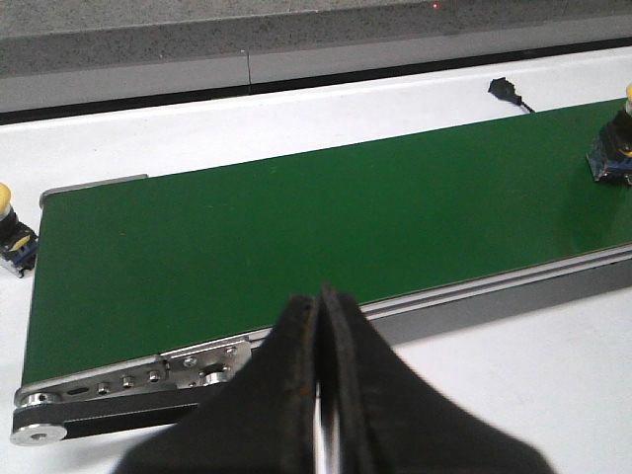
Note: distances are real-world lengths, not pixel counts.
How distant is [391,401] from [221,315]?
24.6cm

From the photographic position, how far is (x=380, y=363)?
0.082m

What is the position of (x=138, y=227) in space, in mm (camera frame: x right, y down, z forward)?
(-128, 9, 349)

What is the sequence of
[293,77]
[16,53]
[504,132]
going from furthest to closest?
[293,77]
[16,53]
[504,132]

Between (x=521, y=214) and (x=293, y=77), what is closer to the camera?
(x=521, y=214)

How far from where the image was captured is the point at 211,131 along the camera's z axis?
52.0 cm

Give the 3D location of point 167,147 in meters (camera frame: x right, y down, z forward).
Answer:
(-0.155, -0.070, 0.502)

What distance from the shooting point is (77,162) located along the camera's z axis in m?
0.485

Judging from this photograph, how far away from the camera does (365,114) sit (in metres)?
0.544

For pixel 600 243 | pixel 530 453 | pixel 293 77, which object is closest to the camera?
pixel 530 453

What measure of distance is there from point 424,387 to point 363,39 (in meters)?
0.518

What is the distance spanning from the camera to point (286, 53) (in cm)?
53.7

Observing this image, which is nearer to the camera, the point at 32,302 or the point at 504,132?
the point at 32,302

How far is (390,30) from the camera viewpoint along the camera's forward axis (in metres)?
0.537

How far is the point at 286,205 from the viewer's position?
36.4cm

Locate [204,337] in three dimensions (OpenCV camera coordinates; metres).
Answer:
(-0.068, 0.074, 0.294)

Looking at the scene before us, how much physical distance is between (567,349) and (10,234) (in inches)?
16.98

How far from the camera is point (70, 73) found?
19.63 inches

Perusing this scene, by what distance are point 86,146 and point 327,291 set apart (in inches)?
18.06

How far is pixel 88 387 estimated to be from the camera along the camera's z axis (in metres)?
0.279

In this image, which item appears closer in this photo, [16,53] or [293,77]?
[16,53]

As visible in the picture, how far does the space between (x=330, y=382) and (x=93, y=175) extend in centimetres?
44.1

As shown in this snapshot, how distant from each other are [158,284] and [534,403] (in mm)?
269
